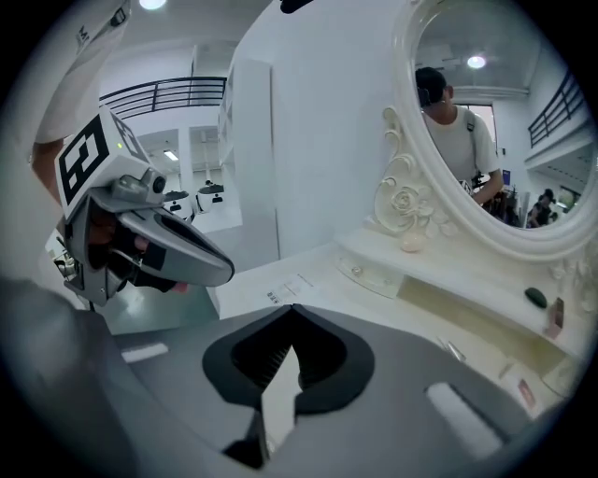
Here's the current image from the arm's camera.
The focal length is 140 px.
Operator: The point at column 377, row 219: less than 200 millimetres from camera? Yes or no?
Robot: No
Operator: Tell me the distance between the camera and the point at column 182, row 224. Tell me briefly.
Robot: Estimated at 124 millimetres.
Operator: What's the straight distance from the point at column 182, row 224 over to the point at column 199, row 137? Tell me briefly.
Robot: That's roughly 4008 millimetres.
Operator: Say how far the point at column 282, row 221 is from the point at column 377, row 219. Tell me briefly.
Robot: Roughly 663 millimetres in a straight line.
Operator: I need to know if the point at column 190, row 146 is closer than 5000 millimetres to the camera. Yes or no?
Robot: Yes
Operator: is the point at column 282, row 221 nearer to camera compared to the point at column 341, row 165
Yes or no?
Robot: No
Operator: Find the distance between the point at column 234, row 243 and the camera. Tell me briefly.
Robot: 889 millimetres or so.
